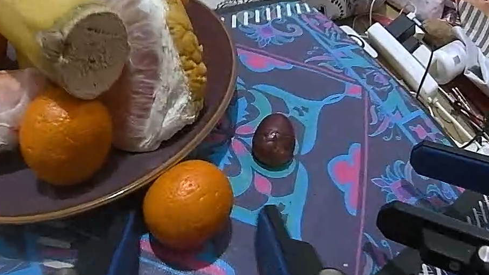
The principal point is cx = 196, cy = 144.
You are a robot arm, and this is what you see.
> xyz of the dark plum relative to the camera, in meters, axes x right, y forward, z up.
(0.034, 0.149, -0.005)
